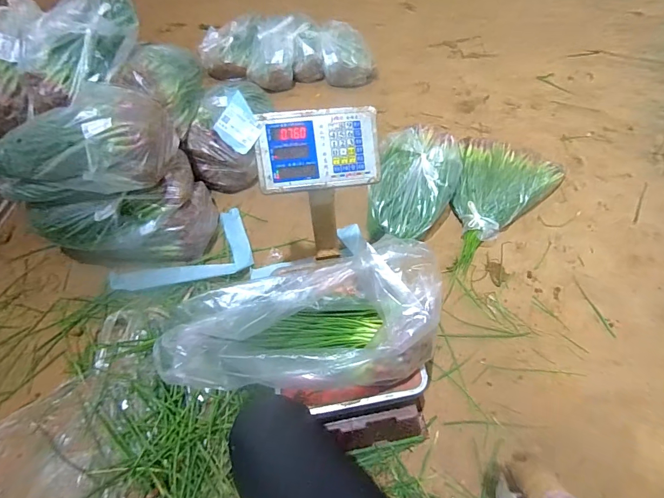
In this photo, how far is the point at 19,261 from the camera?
120.5cm

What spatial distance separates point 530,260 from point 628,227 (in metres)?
0.394

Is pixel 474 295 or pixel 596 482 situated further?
pixel 474 295

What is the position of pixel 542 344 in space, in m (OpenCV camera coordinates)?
(0.571, 0.259, 0.964)

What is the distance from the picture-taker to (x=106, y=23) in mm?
1092

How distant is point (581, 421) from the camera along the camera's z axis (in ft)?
2.796

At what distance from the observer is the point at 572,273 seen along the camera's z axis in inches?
42.58

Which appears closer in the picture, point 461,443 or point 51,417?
point 461,443

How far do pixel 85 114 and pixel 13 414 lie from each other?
2.430 ft

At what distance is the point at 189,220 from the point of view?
1108 mm

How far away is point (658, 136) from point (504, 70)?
71.0cm

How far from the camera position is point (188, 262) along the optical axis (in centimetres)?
118.7

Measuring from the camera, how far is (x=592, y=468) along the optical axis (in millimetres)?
802

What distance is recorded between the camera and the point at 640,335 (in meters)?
0.961

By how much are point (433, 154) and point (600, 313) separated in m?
0.687

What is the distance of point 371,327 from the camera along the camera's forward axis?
0.709 m

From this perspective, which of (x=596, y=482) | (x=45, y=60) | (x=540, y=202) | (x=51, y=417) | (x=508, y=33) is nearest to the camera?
(x=596, y=482)

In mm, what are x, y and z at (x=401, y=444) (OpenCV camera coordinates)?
(164, 453, 855)

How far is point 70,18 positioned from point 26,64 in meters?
0.170

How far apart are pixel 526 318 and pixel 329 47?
1.379 m

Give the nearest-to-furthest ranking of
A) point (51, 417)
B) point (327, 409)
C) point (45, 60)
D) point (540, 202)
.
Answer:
point (327, 409) → point (51, 417) → point (45, 60) → point (540, 202)

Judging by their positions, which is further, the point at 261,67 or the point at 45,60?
the point at 261,67

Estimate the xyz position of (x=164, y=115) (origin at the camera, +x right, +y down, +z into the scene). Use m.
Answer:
(-0.450, -0.363, 1.057)
